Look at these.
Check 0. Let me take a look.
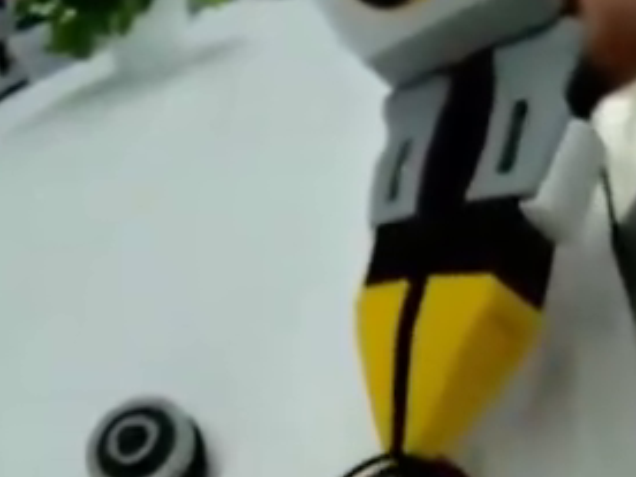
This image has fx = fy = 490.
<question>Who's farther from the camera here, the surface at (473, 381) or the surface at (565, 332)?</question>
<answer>the surface at (565, 332)</answer>
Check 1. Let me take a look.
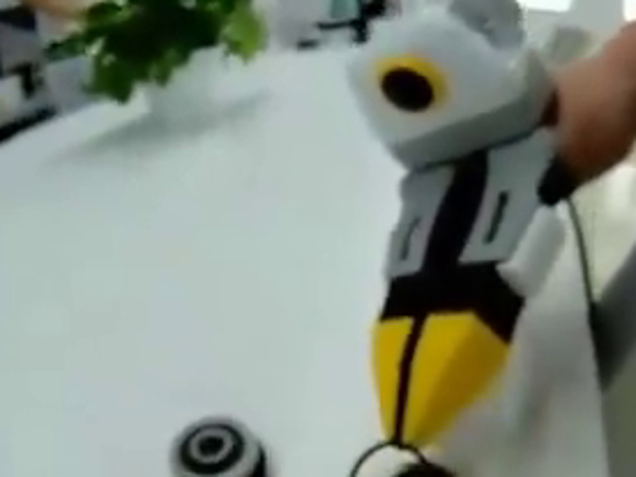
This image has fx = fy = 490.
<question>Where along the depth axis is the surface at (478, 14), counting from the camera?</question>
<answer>6.8 in</answer>
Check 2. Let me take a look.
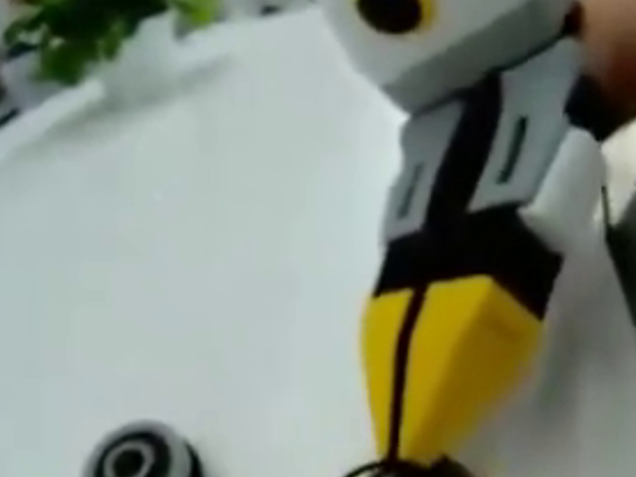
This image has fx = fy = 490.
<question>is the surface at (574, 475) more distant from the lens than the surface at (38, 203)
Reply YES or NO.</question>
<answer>NO</answer>
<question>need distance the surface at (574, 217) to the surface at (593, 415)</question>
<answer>3.1 in</answer>
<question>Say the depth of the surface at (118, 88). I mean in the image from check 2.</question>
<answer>28.3 in</answer>
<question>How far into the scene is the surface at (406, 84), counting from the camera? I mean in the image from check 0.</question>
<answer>6.8 in</answer>
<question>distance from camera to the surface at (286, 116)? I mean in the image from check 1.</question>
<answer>30.7 in</answer>
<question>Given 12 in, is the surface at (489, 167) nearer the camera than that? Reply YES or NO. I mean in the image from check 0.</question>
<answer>YES</answer>
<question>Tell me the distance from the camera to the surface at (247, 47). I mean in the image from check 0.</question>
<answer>30.3 in</answer>
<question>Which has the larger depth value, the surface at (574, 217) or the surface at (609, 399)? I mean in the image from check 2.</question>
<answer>the surface at (609, 399)</answer>
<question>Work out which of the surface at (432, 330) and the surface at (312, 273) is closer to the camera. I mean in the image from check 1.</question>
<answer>the surface at (432, 330)</answer>
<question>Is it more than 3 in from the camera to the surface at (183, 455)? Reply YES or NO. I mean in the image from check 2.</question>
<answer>YES</answer>
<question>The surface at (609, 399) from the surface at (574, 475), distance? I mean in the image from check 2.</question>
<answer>1.4 in</answer>
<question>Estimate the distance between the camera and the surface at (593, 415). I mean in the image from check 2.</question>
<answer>5.6 in</answer>
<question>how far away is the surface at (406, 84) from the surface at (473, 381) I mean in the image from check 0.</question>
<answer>4.4 in</answer>
